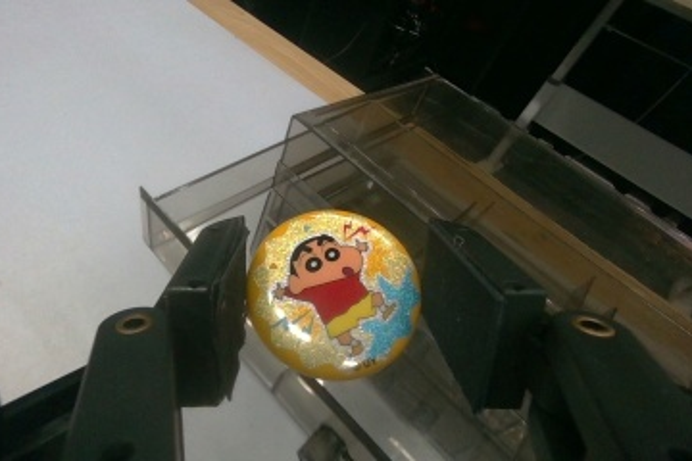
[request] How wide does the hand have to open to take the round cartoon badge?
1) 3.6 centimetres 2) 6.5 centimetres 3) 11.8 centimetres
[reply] 1
